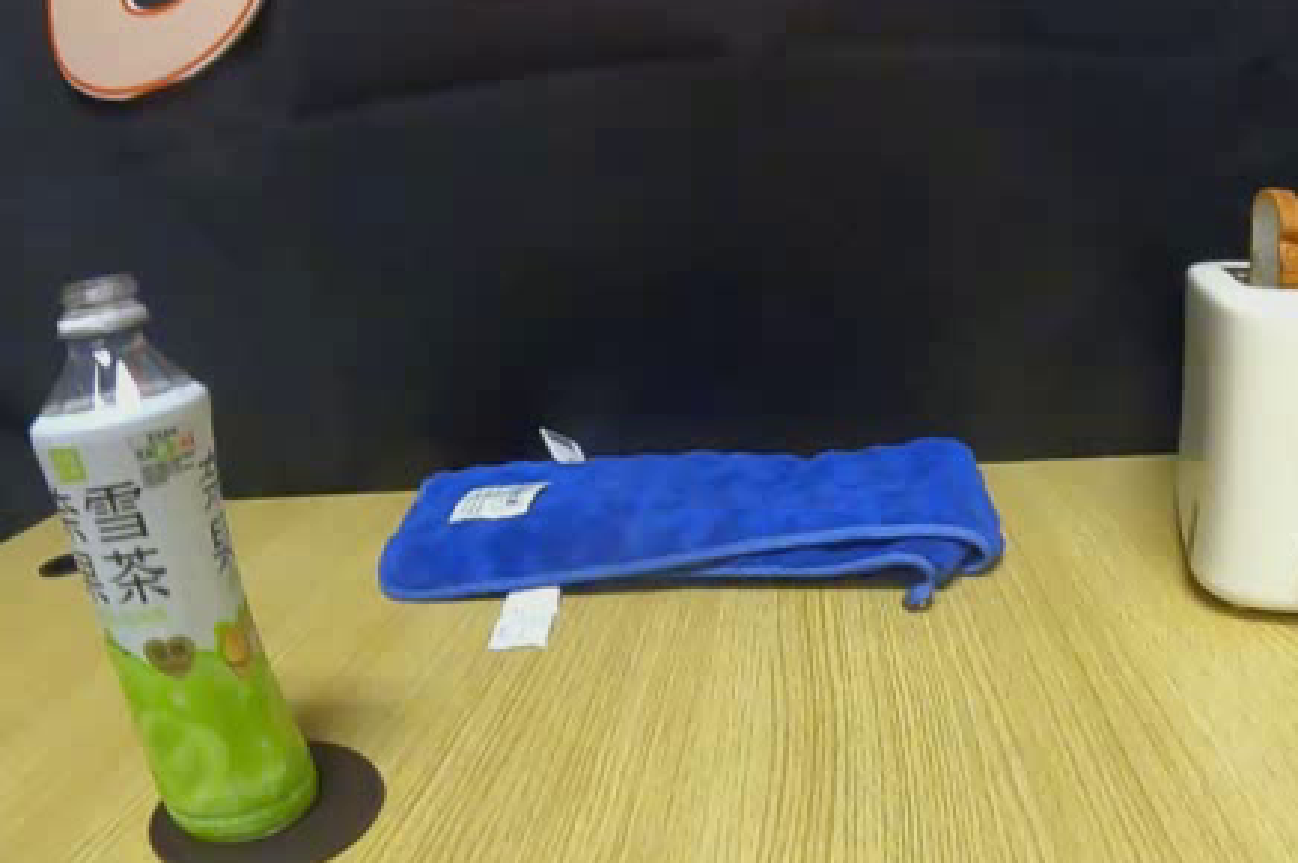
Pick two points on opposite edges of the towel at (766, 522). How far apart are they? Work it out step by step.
Actual span ≈ 40.1 cm
Opposite edges: (400, 522), (1001, 522)
Apparent span = 1001 − 400 = 601 px
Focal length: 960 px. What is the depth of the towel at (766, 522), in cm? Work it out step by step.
Distance = focal length × actual span ÷ apparent span = 960 × 40.1 ÷ 601 = 64.1 cm
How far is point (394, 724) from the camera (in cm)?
42.8
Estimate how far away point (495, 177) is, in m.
0.696
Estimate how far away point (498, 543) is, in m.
0.604
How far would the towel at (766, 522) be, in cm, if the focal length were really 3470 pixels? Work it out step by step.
Distance = focal length × actual span ÷ apparent span = 3470 × 40.1 ÷ 601 = 231.5 cm
